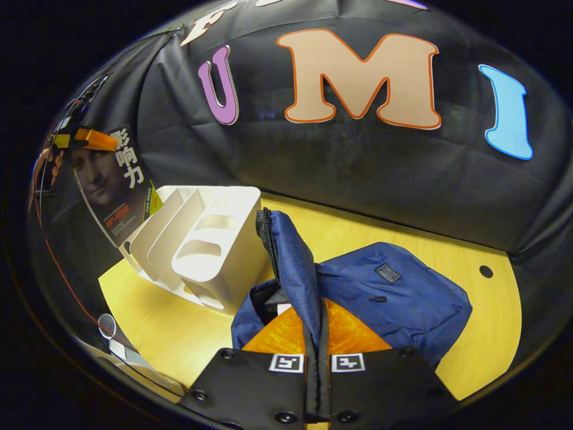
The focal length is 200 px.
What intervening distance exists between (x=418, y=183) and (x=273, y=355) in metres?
0.489

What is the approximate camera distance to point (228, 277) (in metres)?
0.267

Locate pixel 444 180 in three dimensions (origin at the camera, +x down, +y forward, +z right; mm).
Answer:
(-103, 339, 378)

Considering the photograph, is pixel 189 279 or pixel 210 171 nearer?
pixel 189 279

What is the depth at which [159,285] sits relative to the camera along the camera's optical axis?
35.5 centimetres

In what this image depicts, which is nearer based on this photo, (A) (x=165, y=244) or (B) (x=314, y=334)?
(B) (x=314, y=334)

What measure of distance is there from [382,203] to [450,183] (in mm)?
203

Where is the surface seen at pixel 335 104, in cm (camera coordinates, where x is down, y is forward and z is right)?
(-28.1, 34.8, 9.6)

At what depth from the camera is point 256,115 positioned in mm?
463

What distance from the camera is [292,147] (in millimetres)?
494

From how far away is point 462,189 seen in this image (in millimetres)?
319

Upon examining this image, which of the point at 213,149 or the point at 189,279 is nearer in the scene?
the point at 189,279

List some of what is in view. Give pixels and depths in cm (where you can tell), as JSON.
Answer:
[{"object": "bookshelf", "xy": [201, 245], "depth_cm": 29.8}, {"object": "held book", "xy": [115, 184]}, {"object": "schoolbag", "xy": [391, 292], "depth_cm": 29.0}]

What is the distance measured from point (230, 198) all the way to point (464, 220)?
61.8 cm

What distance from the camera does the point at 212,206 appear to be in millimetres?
372

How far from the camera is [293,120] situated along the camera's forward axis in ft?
1.360

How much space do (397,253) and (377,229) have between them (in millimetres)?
151

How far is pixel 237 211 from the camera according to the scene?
0.349 metres
